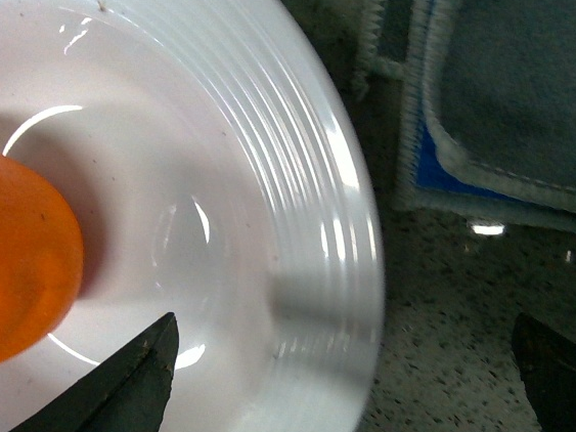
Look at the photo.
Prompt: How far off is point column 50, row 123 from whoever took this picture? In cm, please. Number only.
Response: 14.2

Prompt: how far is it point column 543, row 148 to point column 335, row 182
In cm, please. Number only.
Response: 5.3

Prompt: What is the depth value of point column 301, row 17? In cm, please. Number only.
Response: 11.5

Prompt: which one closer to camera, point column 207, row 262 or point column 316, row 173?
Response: point column 316, row 173

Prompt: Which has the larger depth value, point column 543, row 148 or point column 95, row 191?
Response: point column 95, row 191

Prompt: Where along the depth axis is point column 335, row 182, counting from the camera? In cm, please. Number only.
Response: 9.4

